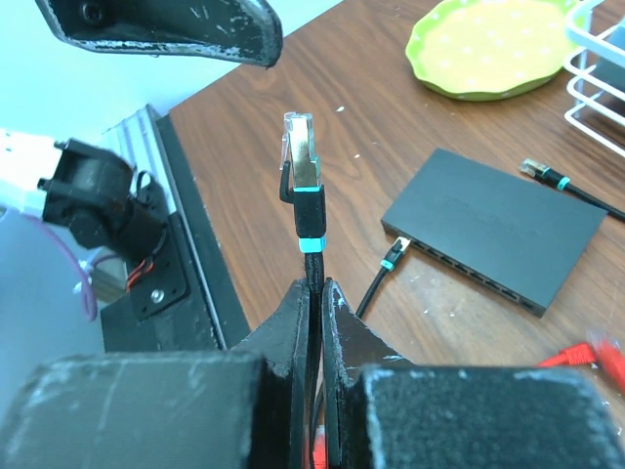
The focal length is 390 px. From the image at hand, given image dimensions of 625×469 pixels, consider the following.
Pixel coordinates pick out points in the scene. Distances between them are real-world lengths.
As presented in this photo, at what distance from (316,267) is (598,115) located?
392mm

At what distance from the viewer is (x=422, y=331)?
0.332 meters

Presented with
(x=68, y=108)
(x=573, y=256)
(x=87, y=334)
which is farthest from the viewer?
(x=68, y=108)

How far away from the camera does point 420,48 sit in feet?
1.596

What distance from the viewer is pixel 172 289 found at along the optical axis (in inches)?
17.04

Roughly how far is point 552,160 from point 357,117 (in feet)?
0.735

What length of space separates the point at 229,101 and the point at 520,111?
403 millimetres

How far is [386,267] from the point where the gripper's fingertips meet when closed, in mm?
217

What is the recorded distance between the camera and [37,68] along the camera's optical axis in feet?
1.792

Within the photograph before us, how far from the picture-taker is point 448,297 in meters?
0.339

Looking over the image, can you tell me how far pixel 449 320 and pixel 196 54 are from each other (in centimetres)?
28.9

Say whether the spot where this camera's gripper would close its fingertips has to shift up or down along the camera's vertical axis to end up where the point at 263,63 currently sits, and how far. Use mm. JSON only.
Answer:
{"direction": "up", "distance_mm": 67}

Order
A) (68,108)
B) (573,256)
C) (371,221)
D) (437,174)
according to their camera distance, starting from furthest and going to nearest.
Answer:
(68,108), (371,221), (437,174), (573,256)

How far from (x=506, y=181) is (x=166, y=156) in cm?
46.8

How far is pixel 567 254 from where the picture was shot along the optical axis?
11.79 inches

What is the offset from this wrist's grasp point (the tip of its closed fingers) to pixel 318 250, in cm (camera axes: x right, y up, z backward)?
(0.1, 1.5, 2.3)

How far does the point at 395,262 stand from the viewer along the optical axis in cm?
35.7

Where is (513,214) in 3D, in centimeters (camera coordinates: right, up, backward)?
(16.7, 2.2, -33.0)

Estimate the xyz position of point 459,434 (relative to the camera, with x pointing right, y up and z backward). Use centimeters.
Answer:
(1.1, -1.5, -3.0)

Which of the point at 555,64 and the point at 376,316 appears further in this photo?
the point at 555,64

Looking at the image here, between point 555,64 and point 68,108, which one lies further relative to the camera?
point 68,108

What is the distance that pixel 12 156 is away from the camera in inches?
13.20

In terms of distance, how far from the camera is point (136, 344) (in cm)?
41.6

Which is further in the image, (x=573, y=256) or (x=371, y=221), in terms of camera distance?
(x=371, y=221)

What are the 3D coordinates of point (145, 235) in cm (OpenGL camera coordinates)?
(-20.2, 0.5, -44.4)

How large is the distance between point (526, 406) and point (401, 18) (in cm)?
62.5

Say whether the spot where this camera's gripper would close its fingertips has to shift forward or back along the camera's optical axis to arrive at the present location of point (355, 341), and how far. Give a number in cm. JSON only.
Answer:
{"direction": "back", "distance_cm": 6.4}
